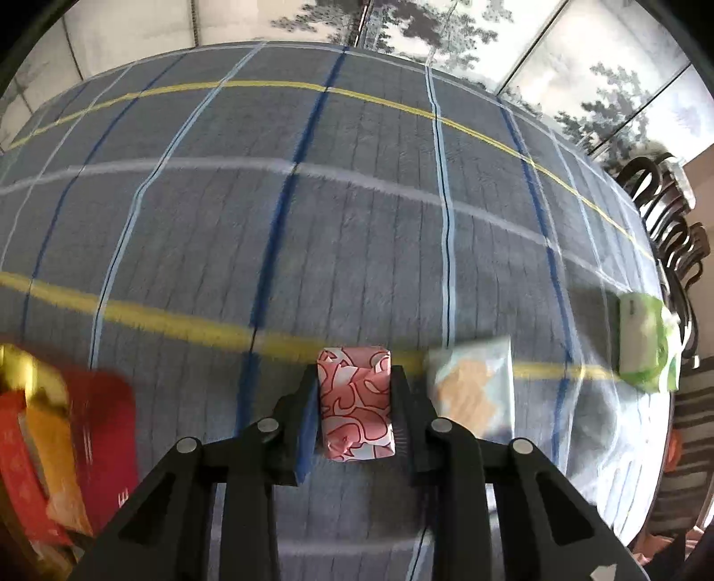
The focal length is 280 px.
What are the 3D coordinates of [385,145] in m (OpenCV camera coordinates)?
(0.022, -0.117, 0.179)

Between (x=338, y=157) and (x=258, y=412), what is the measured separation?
161mm

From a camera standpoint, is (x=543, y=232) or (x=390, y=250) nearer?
(x=390, y=250)

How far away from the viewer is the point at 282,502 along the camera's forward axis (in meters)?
0.11

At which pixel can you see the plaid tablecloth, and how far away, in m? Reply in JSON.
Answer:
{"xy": [357, 201], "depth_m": 0.159}

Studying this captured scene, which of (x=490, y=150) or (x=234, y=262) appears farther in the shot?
(x=490, y=150)

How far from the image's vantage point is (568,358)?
0.16 meters

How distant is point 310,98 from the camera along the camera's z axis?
0.18 meters

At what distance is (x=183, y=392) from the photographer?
112 millimetres

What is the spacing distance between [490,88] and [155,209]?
971 millimetres

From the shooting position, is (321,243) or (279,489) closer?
(279,489)

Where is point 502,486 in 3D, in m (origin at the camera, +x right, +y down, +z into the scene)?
(0.044, 0.055, 0.060)

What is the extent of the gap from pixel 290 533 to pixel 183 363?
0.10 meters

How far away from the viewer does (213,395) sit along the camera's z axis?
0.378 feet

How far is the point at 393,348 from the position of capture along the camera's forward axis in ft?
0.46

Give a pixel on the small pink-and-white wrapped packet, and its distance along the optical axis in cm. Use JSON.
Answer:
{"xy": [356, 405], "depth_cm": 10.3}

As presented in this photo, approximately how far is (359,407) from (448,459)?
4.6cm

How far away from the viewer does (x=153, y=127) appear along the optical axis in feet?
0.48

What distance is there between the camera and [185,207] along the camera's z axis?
0.14m
